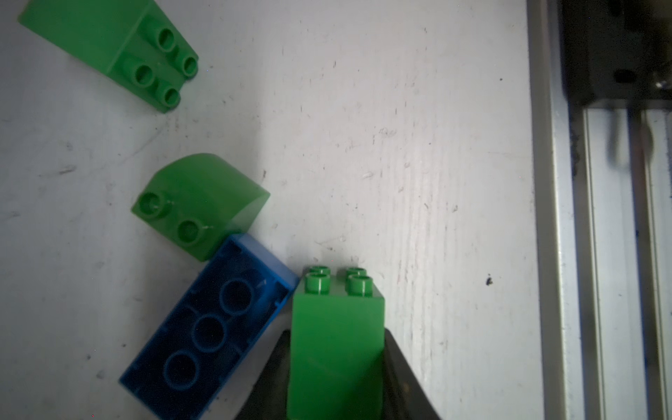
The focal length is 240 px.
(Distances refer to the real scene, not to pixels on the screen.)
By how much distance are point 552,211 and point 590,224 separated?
0.063ft

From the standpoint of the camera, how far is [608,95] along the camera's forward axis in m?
0.11

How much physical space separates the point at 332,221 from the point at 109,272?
0.349ft

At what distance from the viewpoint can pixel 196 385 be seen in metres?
0.09

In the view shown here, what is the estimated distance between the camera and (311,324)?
3.09 inches

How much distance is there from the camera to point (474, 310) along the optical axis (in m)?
0.11

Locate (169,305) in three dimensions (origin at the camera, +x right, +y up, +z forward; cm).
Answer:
(-7.7, -4.4, 10.9)

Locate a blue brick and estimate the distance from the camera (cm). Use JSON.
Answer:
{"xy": [207, 327], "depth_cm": 9.0}

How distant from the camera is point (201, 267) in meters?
0.11

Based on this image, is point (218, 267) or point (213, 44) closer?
point (218, 267)

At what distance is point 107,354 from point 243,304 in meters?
0.08

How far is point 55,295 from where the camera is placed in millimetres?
108

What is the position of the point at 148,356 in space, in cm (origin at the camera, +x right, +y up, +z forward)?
(-7.0, -5.3, 8.9)

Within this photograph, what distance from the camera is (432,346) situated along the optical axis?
11.0 cm

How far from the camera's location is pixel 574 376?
0.11 m

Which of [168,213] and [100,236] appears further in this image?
[100,236]

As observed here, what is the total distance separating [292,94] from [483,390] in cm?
15.9
